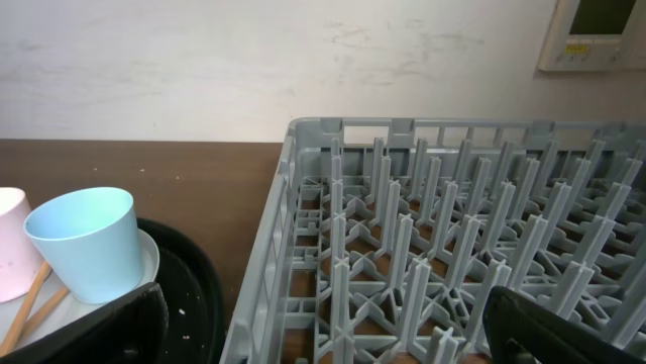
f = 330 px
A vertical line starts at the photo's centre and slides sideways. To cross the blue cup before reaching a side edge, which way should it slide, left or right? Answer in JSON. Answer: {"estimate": "left"}
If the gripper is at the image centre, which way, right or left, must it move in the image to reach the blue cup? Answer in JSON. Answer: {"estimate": "left"}
